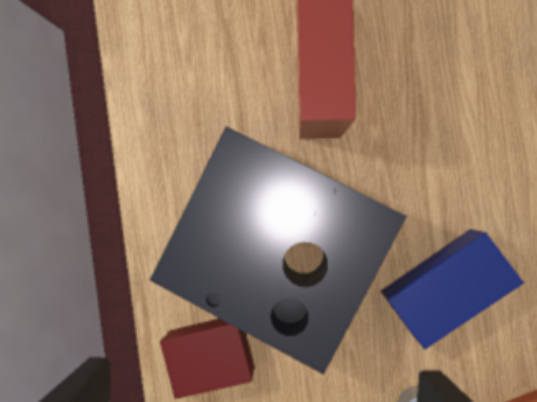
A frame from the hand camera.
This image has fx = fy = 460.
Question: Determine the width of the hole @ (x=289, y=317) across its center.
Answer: 0.032 m

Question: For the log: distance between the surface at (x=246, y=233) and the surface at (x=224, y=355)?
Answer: 0.121 m

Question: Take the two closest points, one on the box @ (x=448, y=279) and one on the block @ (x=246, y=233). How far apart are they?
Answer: 0.025 m

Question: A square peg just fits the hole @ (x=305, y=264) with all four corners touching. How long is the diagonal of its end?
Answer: 0.038 m

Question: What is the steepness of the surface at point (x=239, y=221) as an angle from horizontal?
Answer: 0°

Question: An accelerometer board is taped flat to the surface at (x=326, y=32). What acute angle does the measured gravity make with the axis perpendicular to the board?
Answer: 0°

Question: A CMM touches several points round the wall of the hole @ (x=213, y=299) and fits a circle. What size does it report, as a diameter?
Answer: 0.013 m

